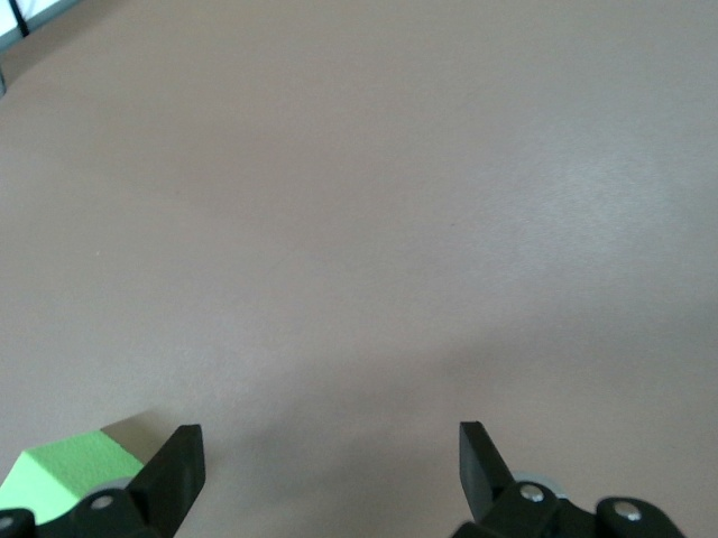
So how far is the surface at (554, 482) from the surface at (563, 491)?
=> 0.7 cm or so.
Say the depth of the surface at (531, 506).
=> Close to 9.9 cm.
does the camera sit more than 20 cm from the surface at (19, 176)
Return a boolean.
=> true
